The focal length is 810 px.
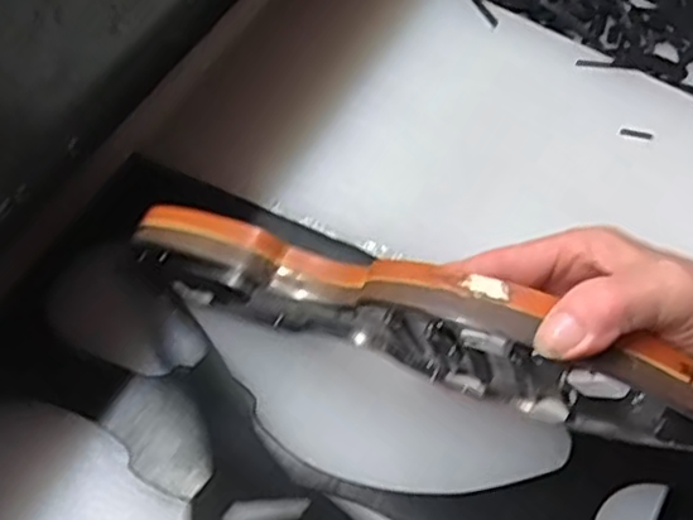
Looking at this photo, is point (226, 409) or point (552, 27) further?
point (552, 27)

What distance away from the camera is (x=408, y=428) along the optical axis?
44.1 centimetres

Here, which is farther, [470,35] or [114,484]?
[470,35]

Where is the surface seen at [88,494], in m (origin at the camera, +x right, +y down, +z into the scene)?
(-0.125, 0.114, 0.401)

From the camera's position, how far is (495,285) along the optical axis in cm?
32.2

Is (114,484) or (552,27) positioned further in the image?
(552,27)

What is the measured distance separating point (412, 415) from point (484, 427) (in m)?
0.04

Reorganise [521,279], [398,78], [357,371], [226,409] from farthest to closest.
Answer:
[398,78], [357,371], [226,409], [521,279]

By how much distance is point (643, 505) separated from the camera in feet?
1.32

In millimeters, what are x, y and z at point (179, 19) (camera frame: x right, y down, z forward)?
(-94, -136, 465)

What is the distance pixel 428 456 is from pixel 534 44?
321mm

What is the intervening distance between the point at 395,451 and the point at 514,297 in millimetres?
157

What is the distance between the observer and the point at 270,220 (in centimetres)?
49.7

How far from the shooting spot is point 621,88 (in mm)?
570

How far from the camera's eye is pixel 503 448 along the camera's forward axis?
0.43 m

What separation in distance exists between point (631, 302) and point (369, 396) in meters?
0.18

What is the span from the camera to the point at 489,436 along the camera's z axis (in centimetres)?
43.0

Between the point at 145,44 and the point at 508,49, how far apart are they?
0.27 m

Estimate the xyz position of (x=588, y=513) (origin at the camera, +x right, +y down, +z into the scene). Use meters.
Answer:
(0.120, 0.125, 0.397)

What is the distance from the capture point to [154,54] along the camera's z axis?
459 mm

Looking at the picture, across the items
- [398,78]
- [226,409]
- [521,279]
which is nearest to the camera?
[521,279]

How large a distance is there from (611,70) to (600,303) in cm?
33.0

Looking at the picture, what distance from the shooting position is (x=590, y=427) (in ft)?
1.25
